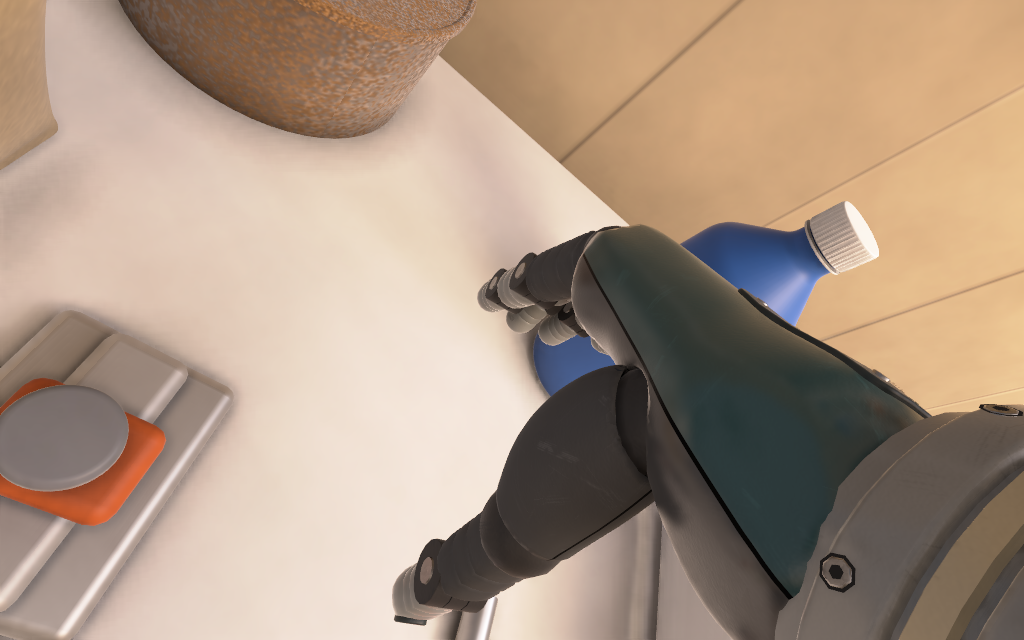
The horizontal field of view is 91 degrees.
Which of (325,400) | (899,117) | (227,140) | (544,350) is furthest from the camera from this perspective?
(899,117)

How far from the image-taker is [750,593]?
69mm

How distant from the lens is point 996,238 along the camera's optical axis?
72.5cm

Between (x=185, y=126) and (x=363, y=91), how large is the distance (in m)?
0.132

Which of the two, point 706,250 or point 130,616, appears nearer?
point 130,616

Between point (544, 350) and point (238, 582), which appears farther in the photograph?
point (544, 350)

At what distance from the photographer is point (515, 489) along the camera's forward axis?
0.361 ft

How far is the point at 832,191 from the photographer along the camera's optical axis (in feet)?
2.398

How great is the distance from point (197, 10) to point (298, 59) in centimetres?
6.6

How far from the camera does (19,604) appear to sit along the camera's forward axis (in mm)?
222

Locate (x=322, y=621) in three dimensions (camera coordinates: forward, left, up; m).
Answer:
(0.303, 0.113, -0.180)

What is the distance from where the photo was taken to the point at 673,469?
0.081 metres

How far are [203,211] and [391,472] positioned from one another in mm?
227

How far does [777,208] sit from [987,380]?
573mm

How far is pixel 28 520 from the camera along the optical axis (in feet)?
0.729

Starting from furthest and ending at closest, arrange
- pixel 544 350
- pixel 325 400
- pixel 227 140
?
pixel 544 350
pixel 227 140
pixel 325 400

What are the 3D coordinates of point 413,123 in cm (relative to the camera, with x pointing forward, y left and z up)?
(52.4, 10.2, 20.4)

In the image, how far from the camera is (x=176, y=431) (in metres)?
0.282

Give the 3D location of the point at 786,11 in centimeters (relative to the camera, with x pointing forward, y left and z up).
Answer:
(58.2, -31.6, 35.5)

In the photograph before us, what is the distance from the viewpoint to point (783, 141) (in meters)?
0.694

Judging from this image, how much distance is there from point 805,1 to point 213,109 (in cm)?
62.2

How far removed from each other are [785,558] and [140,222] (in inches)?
15.43
